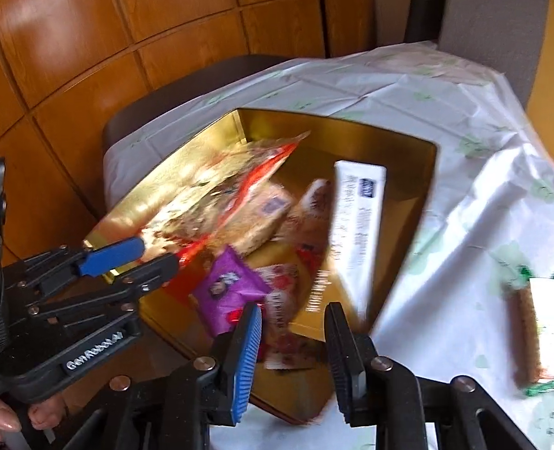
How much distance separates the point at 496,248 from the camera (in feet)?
0.676

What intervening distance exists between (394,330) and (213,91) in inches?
24.27

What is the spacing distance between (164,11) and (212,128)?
68.1cm

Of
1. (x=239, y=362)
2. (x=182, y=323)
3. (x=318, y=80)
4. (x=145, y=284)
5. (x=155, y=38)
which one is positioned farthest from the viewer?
(x=155, y=38)

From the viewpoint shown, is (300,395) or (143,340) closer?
(300,395)

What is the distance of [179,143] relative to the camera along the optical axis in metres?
0.451

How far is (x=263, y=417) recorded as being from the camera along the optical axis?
0.165m

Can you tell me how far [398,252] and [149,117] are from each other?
63.4 cm

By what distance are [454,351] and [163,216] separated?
1.036ft

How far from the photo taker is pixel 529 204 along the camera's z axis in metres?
0.226

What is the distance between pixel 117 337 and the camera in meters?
0.112

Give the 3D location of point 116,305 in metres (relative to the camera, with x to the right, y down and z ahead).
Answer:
(-0.082, 0.040, 0.123)

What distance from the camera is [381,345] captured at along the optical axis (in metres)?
0.182

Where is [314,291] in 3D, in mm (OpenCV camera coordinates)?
(23, 40, 167)

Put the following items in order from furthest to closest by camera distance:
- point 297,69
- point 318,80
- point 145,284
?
point 297,69
point 318,80
point 145,284

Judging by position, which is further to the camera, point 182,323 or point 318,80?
point 318,80

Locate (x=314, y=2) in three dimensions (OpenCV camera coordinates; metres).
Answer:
(0.140, -0.934, 0.905)

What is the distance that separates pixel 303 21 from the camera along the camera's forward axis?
0.940 m

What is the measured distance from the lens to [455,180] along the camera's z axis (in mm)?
270

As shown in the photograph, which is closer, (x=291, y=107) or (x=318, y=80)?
(x=291, y=107)

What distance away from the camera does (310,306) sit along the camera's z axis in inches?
6.38

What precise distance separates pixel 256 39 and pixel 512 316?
1099 mm

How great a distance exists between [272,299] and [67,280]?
0.154 m
